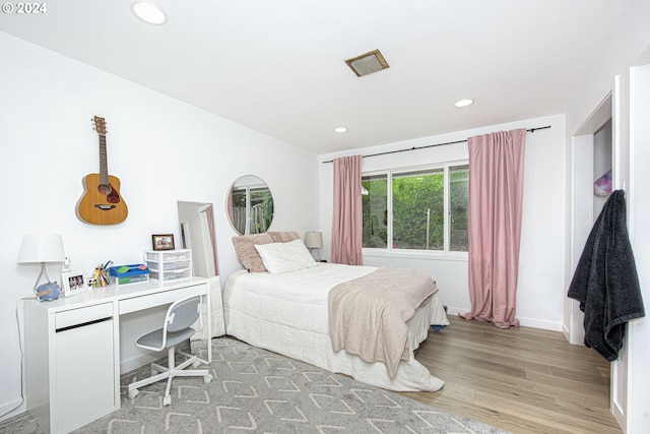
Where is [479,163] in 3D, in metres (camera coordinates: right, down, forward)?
(1.97, -0.69, 3.63)

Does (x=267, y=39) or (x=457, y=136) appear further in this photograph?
(x=457, y=136)

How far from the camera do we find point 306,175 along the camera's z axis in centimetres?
474

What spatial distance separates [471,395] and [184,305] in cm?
218

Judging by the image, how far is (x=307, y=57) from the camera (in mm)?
2127

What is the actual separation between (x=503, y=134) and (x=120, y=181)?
4.13 metres

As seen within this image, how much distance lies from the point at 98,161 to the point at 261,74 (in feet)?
4.90

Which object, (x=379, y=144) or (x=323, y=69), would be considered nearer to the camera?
(x=323, y=69)

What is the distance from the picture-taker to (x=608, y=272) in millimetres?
1704

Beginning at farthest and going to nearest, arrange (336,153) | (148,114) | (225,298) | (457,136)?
(336,153) → (457,136) → (225,298) → (148,114)

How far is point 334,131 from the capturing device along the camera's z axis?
151 inches

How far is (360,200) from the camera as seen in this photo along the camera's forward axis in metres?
4.52

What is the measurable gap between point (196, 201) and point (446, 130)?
10.7 feet

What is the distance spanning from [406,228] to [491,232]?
1156 mm

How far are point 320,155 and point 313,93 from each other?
2.35 meters

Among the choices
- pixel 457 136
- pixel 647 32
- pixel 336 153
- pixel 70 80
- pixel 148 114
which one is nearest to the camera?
pixel 647 32

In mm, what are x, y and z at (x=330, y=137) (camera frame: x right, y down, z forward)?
(80, -1141, 4113)

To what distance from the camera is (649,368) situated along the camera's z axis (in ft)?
5.13

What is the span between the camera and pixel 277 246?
3.54m

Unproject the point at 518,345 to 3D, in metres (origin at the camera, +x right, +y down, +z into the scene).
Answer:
(1.98, 1.31, 2.93)

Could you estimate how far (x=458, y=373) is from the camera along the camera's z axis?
7.78 feet

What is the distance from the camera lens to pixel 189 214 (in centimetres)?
296

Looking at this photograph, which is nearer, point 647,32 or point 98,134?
point 647,32
